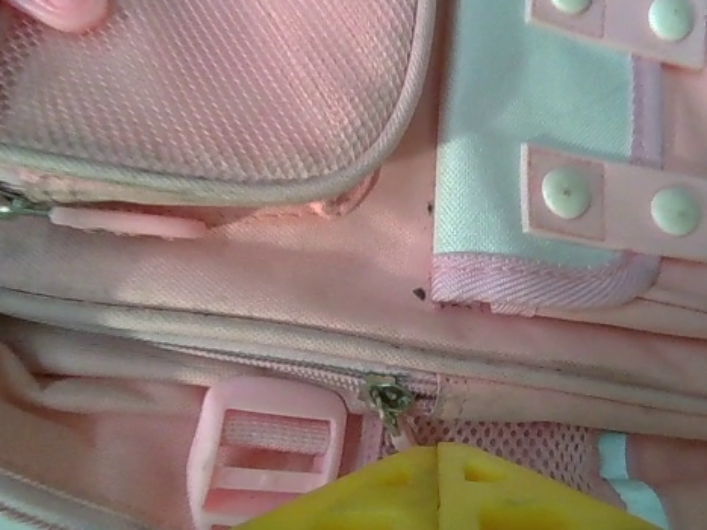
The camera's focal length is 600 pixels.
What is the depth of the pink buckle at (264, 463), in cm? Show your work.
Real size ~ 3.2 cm
Endpoints: (192, 454), (337, 472)
Apparent size = sqrt((337 - 192)**2 + (472 - 454)**2) = 146 px
Distance = focal length * real size / apparent size = 600 * 3.2 / 146 = 13.2 cm
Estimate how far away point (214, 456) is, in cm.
12.8
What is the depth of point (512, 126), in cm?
14.8
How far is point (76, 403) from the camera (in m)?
0.126
